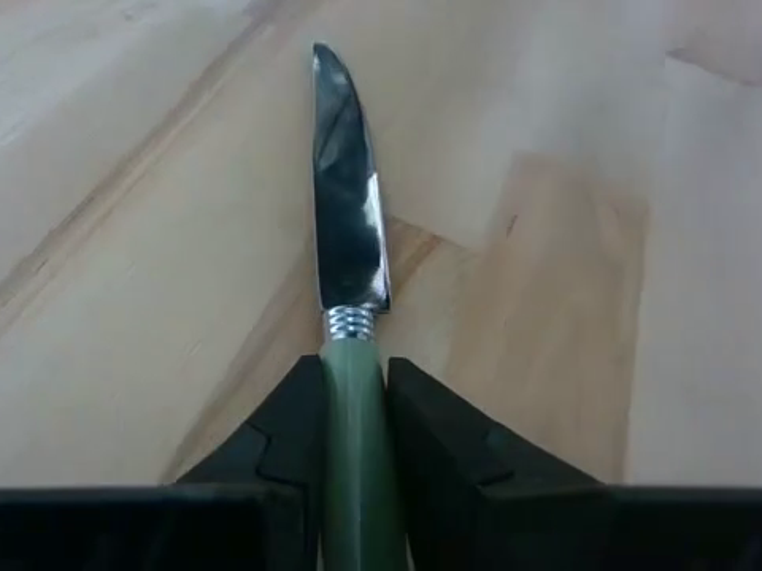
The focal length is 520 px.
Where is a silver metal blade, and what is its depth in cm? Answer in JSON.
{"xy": [346, 195], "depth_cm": 13.1}
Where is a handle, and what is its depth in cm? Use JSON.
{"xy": [364, 536], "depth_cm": 8.5}
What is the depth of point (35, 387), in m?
0.11
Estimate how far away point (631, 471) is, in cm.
11.0
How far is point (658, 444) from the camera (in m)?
0.11
